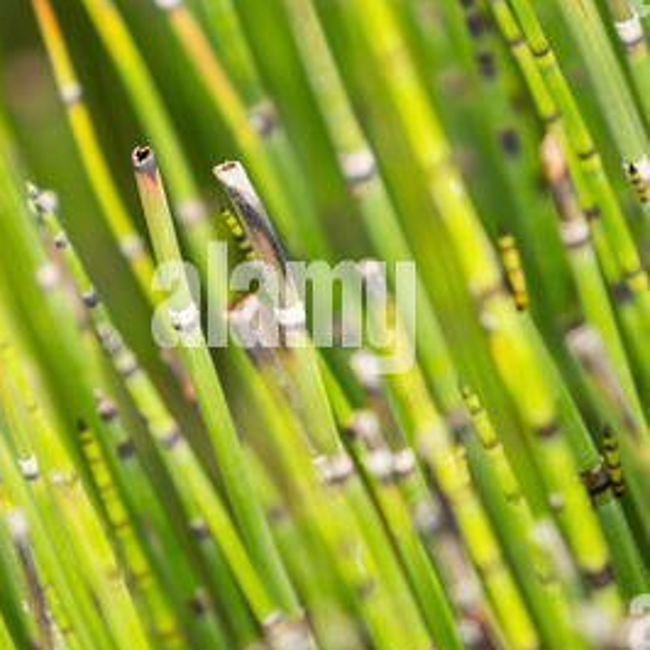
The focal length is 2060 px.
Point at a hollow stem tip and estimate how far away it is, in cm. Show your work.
Location: (250, 213)
Edge pixels: (223, 162), (284, 274)
Size in pixels = sqrt((284 - 223)^2 + (274 - 162)^2) = 128 px
Actual size ≈ 3.1 cm
Distance from the camera = focal length * actual size / size in pixels = 2060 * 3.1 / 128 = 49.9 cm
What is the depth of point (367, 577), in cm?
54.0
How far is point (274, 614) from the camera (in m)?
0.574
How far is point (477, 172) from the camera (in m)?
0.682
